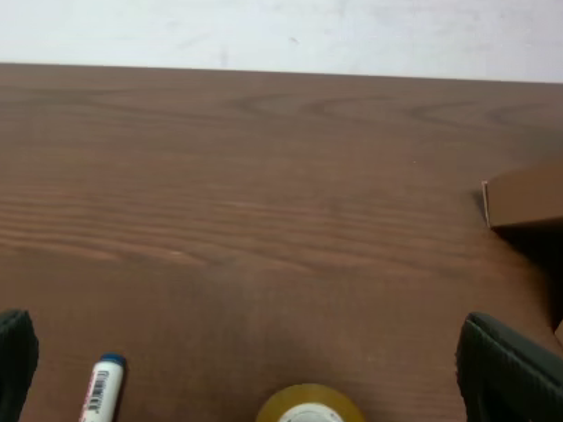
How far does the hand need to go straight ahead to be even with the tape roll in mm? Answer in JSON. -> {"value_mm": 74}
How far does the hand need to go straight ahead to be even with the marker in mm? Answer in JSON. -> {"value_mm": 92}
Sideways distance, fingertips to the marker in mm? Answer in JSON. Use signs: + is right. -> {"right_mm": -70}
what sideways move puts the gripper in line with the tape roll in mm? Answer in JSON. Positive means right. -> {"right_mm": 34}
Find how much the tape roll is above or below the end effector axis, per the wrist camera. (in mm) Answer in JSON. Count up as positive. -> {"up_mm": -119}
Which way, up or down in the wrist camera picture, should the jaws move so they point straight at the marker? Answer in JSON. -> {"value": "down"}
